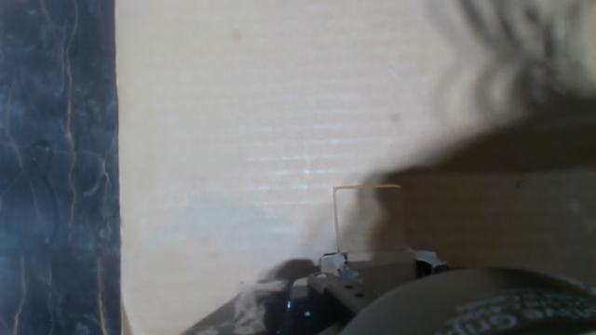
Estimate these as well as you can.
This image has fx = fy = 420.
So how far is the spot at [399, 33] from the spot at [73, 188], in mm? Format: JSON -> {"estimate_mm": 197}
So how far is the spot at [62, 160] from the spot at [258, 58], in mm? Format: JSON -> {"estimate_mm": 122}
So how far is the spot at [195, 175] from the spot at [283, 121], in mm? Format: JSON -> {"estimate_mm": 56}
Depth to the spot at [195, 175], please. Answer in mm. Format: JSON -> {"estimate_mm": 228}
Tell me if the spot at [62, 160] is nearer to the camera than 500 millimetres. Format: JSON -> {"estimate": true}
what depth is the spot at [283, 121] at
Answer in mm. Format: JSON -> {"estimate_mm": 227}
